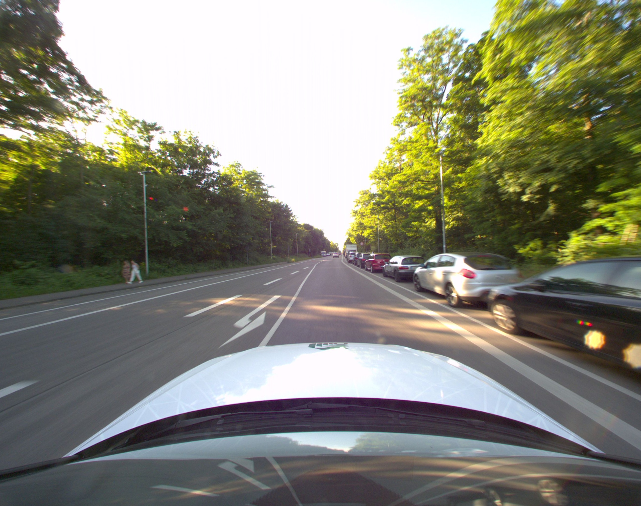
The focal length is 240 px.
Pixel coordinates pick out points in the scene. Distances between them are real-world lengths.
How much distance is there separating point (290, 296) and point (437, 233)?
646 inches

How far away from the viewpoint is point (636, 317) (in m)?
2.53

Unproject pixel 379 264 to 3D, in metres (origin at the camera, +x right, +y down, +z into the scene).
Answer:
(3.94, 0.93, 17.14)

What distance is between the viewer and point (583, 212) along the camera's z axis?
11354 mm

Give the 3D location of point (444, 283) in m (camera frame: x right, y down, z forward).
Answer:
(3.46, 0.90, 6.95)

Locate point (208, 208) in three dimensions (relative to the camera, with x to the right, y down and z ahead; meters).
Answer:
(-13.37, -4.91, 27.57)

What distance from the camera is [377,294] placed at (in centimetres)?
857

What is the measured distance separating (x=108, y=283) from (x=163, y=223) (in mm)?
6970

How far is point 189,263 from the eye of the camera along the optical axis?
27276 mm

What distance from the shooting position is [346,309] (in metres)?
6.37

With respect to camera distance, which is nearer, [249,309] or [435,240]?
[249,309]

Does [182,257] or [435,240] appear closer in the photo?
[435,240]

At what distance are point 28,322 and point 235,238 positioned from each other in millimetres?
26311

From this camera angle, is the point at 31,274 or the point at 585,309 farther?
the point at 31,274

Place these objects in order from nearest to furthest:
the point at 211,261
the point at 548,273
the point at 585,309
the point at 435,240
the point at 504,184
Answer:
the point at 585,309 → the point at 548,273 → the point at 504,184 → the point at 435,240 → the point at 211,261

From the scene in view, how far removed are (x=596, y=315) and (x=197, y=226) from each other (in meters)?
26.7

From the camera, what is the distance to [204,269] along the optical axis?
26.4m

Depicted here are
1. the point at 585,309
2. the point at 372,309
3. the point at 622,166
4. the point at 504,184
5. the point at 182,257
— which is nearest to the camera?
the point at 585,309

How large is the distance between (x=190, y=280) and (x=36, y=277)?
7745mm

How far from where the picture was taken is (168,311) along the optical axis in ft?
22.0

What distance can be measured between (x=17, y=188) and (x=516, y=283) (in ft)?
107

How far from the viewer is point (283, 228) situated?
188 feet

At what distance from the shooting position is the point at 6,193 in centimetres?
1310
